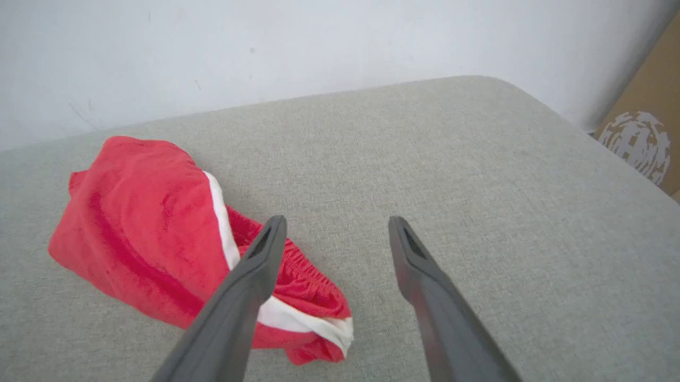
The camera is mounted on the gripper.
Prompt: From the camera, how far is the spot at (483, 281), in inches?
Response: 7.4

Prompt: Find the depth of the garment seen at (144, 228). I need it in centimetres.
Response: 17.1

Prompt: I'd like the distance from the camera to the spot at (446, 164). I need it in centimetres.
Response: 27.2

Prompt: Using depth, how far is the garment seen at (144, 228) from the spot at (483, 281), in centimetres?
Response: 23.7

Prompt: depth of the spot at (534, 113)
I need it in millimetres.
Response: 343

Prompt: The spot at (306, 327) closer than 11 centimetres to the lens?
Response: No

